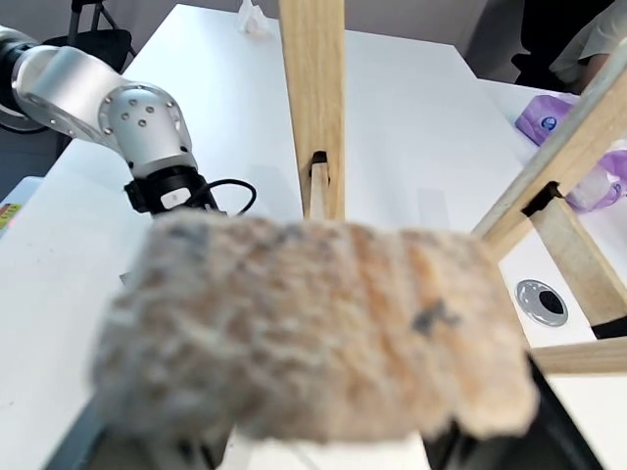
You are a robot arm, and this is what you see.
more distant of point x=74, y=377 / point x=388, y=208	point x=388, y=208
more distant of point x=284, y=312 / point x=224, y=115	point x=224, y=115
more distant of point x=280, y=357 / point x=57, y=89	point x=57, y=89
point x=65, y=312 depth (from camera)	25.0 centimeters
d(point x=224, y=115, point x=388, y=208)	27.9 centimeters
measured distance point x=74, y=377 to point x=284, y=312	26.2 centimeters
